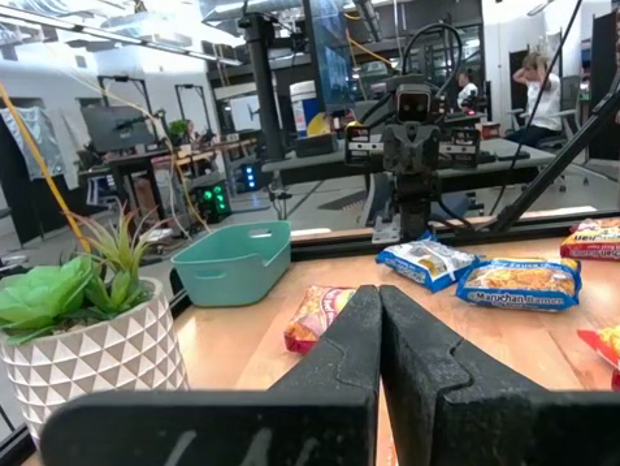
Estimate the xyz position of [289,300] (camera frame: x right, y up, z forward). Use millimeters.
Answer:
(-29, -99, 626)

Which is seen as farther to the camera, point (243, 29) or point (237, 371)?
point (243, 29)

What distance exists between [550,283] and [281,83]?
107.7 cm

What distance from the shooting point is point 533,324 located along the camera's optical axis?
1.450 feet

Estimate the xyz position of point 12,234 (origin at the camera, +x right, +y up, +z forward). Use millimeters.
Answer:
(-3543, -25, 5293)

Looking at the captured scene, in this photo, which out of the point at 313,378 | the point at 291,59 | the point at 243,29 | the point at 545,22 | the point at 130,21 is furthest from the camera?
the point at 130,21

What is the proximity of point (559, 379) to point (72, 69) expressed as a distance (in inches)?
244.78

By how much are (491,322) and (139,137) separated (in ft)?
14.85

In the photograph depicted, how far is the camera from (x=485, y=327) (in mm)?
458

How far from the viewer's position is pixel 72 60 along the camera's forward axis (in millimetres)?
5377

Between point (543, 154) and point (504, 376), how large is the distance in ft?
3.84

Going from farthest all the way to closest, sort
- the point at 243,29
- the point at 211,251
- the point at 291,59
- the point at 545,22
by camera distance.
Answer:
1. the point at 545,22
2. the point at 291,59
3. the point at 243,29
4. the point at 211,251

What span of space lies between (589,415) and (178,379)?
0.41 metres

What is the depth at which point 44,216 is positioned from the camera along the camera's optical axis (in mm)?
5514

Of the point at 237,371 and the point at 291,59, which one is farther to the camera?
the point at 291,59

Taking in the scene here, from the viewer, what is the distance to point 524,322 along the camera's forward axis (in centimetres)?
45.1

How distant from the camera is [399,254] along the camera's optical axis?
0.64 m

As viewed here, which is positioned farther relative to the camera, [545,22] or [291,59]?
[545,22]

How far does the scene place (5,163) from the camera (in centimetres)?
527.0

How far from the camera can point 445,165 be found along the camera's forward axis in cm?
57.6

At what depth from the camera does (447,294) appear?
54.9 centimetres

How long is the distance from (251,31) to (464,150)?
78.3 cm

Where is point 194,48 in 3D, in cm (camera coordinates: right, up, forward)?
(-142.4, 228.5, 536.1)
